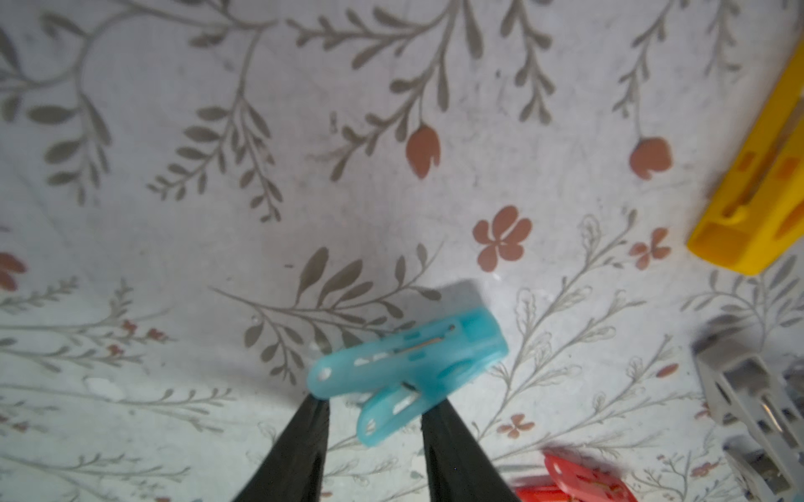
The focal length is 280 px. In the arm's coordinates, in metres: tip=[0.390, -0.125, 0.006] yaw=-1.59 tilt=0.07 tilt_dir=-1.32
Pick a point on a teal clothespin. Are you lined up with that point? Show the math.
Teal clothespin: at (403, 360)
Going straight down, the gripper lands at: (382, 406)
Error right in the image ≈ 0.007 m
Error up in the image ≈ 0.021 m
Image right, in the arm's axes = (cos(yaw), sin(yaw)) = (cos(-1.59), sin(-1.59)) = (-0.019, -1.000)
Image up, in the arm's axes = (-sin(yaw), cos(yaw)) = (1.000, -0.019)
Move = error right · image right + error up · image up = 0.007 · (-0.019, -1.000) + 0.021 · (1.000, -0.019) = (0.021, -0.007) m
New position = tip + move = (0.390, -0.125) + (0.021, -0.007) = (0.411, -0.132) m
Length of the move = √(0.021² + (-0.007)²) = 0.022 m
Lined up (within 0.02 m)? 0.022 ≥ 0.02, so no
